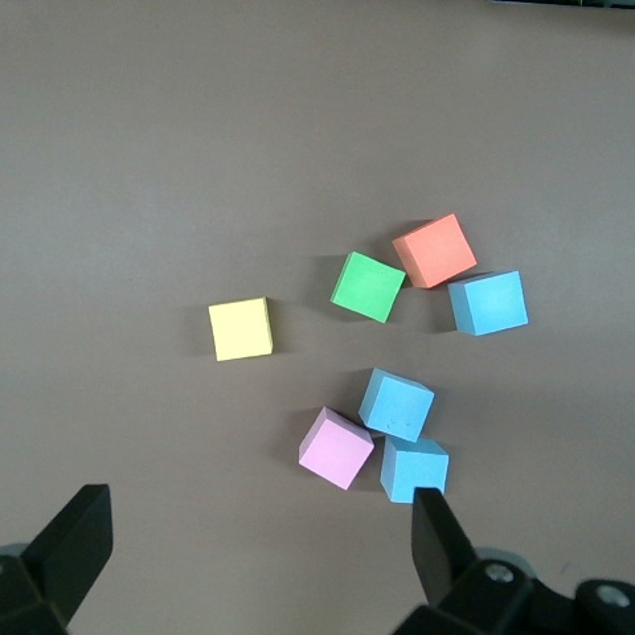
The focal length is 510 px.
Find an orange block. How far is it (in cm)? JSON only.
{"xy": [435, 252], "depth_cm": 55.9}
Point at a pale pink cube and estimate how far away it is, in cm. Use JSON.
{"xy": [335, 449], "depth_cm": 57.2}
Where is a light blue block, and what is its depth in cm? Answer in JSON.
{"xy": [417, 463], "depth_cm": 57.1}
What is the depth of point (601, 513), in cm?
64.9
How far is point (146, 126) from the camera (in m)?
0.598
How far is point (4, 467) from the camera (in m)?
0.626
